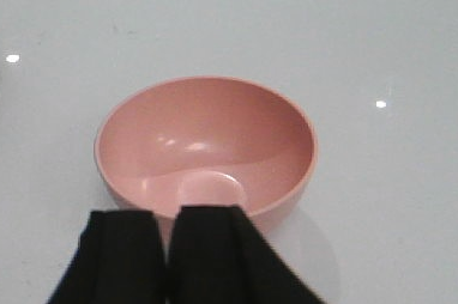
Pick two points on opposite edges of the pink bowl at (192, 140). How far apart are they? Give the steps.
Physical span: about 12.8 cm
Opposite edges: (96, 160), (315, 150)
Span in pixels = sqrt((315 - 96)^2 + (160 - 150)^2) = 219 px
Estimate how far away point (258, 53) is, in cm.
53.9
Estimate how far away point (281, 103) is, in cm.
38.6
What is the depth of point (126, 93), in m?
0.50
